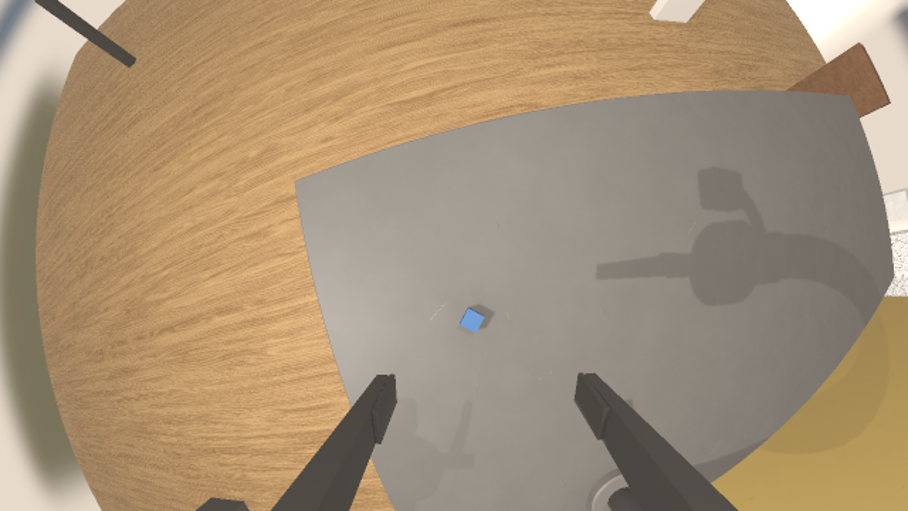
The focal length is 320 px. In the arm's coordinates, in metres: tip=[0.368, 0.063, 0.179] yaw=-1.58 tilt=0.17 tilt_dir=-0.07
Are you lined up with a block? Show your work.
Block: at (471, 320)
Spot straight below the gripper: (471, 321)
Error right in the picture ≈ 0.000 m
Error up in the picture ≈ 0.001 m
Picture right, in the arm's axes = (cos(yaw), sin(yaw)) = (cos(-1.58), sin(-1.58)) = (-0.009, -1.000)
Picture up, in the arm's axes = (-sin(yaw), cos(yaw)) = (1.000, -0.009)
Move = error right · picture right + error up · picture up = 0.000 · (-0.009, -1.000) + 0.001 · (1.000, -0.009) = (0.001, 0.000) m
New position = tip + move = (0.368, 0.063) + (0.001, 0.000) = (0.369, 0.063) m
Length of the move = √(0.001² + 0.000²) = 0.001 m
Lined up (within 0.02 m)? 0.001 < 0.02, so yes
